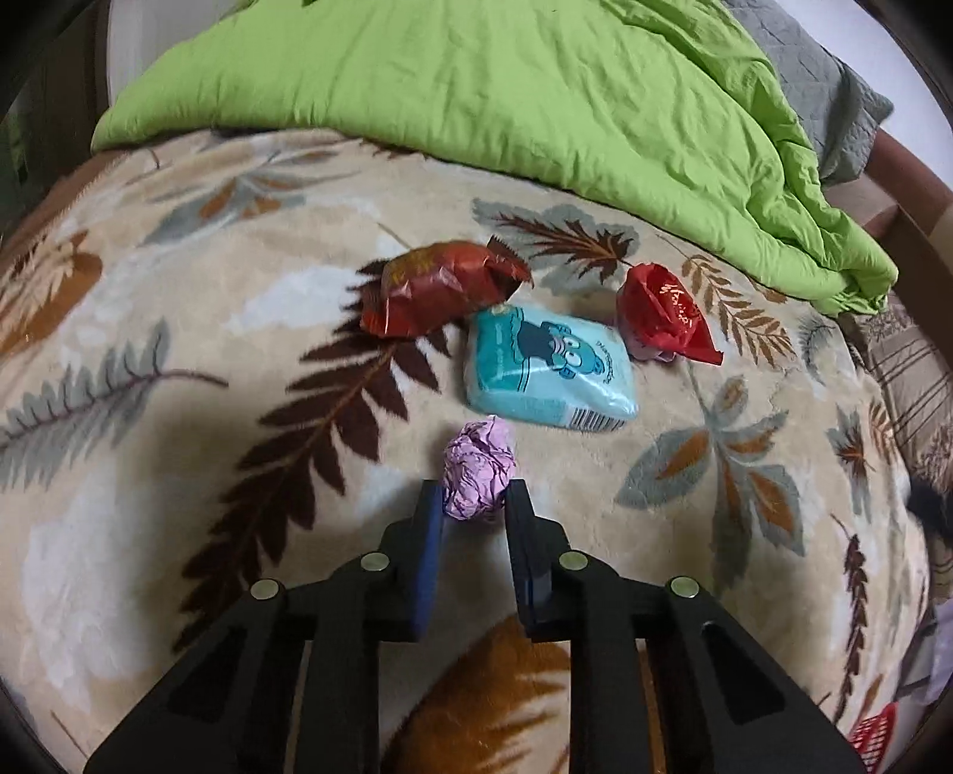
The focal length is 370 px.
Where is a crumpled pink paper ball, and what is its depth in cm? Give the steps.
Position in the image: (478, 468)
Opposite edges: (473, 422), (482, 515)
Size in the image = √((482 - 473)² + (515 - 422)²) = 93 px
Actual size ≈ 3.2 cm
Depth = focal length · actual size / size in the image = 370 · 3.2 / 93 = 12.7 cm
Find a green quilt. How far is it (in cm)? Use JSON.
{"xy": [507, 102], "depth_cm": 25.7}
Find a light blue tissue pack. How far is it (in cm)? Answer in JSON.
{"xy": [548, 367], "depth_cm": 14.3}
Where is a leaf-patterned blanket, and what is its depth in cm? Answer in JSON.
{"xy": [209, 370], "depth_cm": 11.9}
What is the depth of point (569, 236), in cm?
25.5
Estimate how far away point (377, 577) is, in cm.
7.4
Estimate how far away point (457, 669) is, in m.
0.093
